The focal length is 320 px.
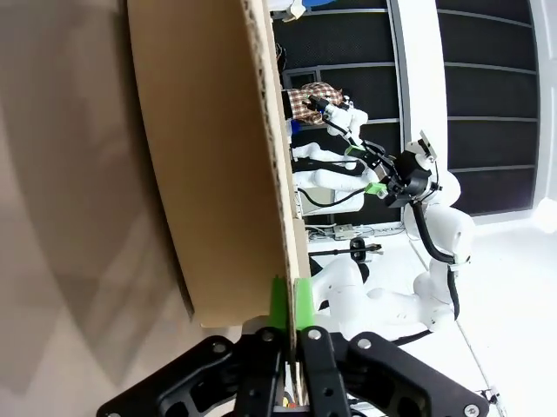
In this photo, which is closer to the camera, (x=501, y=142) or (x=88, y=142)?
(x=88, y=142)

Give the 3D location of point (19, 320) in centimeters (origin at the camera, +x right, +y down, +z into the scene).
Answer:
(-10.7, 4.4, 9.3)

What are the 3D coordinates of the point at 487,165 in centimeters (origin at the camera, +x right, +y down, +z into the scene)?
(341.1, -77.9, 431.1)

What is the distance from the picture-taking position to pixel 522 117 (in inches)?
152.33

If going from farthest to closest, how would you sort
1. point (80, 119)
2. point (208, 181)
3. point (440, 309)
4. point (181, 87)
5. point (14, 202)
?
point (440, 309) > point (208, 181) > point (181, 87) > point (80, 119) > point (14, 202)

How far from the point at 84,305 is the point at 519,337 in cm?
395.1

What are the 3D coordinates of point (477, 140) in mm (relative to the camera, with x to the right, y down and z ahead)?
(3111, -1142, 4160)

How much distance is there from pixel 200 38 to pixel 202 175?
8.3 centimetres

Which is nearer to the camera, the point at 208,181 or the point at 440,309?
the point at 208,181

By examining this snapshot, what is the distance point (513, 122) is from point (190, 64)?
5.57 meters

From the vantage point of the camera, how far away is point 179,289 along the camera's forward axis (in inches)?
10.09

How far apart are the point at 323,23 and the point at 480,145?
303.5 cm

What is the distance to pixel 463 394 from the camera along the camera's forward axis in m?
0.07

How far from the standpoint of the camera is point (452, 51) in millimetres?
3622

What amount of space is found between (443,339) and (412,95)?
3.19 m

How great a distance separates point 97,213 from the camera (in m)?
0.16

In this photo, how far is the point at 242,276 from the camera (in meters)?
0.22

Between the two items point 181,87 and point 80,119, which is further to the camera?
point 181,87

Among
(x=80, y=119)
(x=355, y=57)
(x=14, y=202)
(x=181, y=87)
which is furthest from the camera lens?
(x=355, y=57)

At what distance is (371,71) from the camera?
4.01 m

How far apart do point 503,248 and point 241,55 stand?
5.26 metres

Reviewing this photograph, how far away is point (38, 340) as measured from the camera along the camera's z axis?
10.1 cm

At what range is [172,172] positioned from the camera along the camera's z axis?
7.66 inches
